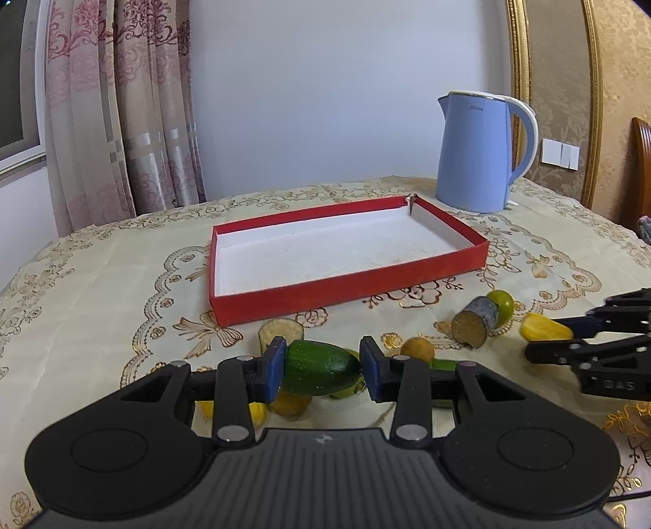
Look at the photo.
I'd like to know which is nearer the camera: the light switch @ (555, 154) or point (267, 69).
The light switch @ (555, 154).
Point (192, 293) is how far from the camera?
33 centimeters.
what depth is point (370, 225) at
46 centimeters.
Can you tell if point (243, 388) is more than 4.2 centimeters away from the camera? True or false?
True.
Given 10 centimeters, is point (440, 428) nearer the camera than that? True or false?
False.
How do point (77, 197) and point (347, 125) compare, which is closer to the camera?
Point (77, 197).
